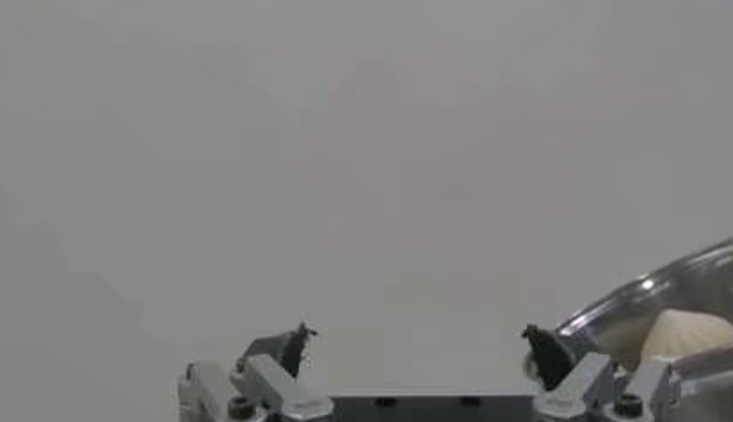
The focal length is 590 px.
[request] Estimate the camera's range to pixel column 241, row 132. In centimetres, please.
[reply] 64.9 cm
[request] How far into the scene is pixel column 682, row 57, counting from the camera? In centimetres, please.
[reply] 71.1 cm
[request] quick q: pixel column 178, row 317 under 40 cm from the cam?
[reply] nope
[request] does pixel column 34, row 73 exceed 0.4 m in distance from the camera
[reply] yep
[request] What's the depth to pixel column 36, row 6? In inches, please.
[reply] 25.1 in
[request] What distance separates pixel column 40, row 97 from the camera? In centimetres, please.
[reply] 63.0 cm
